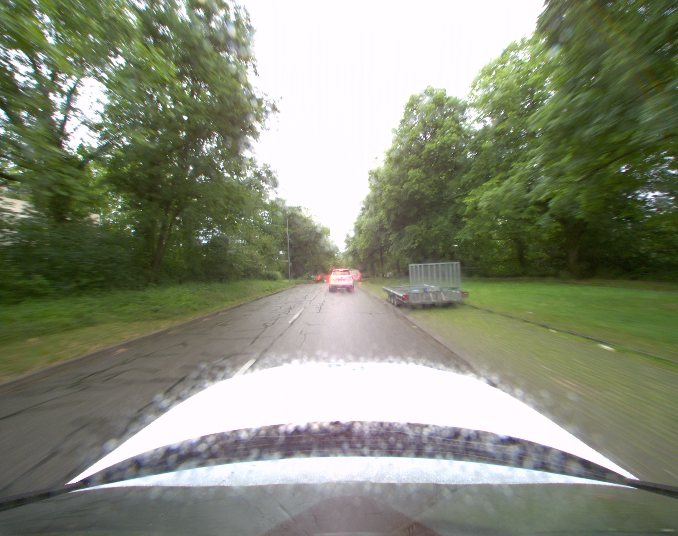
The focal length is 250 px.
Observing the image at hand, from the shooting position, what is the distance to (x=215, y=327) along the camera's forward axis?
24.8 feet

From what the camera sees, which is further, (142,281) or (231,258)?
(231,258)

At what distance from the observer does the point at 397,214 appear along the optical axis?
21354 mm

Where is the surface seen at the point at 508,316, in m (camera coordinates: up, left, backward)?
(-1.36, -4.52, -6.97)

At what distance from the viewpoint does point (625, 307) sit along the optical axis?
21.3 feet

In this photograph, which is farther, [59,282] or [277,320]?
[59,282]

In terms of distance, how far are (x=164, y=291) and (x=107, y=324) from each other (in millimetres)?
3871

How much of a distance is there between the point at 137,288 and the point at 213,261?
5232 millimetres

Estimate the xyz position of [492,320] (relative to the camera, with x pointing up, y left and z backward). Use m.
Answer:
(-1.39, -3.85, -6.56)

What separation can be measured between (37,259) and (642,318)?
56.9 ft

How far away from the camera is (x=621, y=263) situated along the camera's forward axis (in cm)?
1904

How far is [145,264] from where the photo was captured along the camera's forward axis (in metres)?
12.5

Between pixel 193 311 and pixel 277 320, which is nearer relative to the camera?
pixel 277 320

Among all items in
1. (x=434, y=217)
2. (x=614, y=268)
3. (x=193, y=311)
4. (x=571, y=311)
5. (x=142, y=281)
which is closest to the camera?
(x=571, y=311)

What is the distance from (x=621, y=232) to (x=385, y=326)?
19.1 meters

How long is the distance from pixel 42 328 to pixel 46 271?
15.3ft

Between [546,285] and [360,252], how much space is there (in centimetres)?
1751

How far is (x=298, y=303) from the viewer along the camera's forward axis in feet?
38.9

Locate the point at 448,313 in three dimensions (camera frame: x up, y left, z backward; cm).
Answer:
(-145, -330, -801)

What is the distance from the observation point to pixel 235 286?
14.7 metres

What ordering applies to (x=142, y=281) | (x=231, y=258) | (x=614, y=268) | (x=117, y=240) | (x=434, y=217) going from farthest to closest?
(x=614, y=268), (x=434, y=217), (x=231, y=258), (x=142, y=281), (x=117, y=240)

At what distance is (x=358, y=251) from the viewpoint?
28478mm

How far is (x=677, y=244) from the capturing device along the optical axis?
15.8 metres
